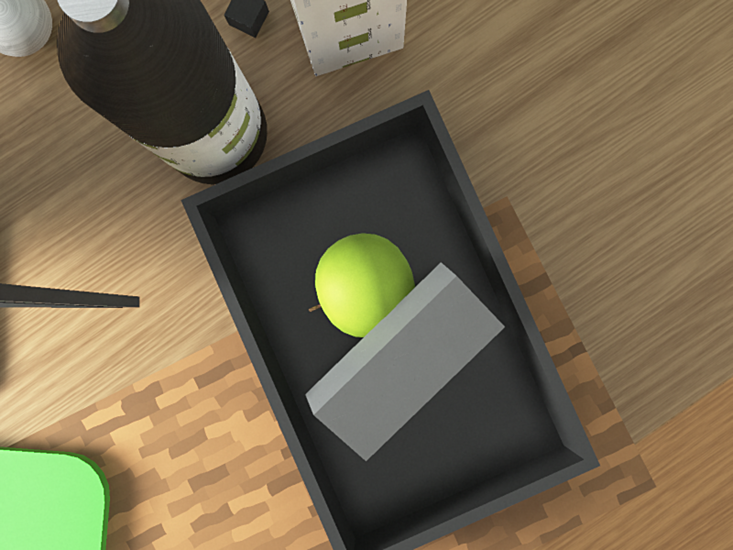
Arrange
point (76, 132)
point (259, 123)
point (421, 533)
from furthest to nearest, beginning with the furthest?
point (76, 132) > point (259, 123) > point (421, 533)

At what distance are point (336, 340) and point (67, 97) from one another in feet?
0.99

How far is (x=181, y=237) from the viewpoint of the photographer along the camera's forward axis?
719mm

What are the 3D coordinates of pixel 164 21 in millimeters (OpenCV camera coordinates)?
(-105, -132, 456)

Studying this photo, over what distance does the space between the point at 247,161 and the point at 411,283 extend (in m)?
0.17

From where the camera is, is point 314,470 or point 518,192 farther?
point 518,192

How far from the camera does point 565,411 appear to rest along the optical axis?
63.2 centimetres

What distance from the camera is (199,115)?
20.69 inches

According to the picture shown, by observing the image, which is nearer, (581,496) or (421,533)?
(421,533)

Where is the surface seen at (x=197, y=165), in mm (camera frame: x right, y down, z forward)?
(-122, -79, 633)

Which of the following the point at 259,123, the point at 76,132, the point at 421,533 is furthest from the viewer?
the point at 76,132

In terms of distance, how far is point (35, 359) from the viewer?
71.6 centimetres

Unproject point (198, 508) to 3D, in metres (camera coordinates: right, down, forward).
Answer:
(-0.136, 0.188, 0.707)

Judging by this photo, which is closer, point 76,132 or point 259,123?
point 259,123

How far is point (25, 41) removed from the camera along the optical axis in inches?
27.10

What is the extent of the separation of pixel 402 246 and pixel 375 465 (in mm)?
178

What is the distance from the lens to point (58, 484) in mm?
707

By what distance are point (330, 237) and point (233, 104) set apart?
17.4 centimetres

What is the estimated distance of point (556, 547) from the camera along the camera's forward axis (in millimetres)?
1616

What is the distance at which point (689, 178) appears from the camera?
2.343 ft

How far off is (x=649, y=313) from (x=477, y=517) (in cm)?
22.1

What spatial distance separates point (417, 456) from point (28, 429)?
31.7 cm

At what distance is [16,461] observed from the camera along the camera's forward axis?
0.71 meters
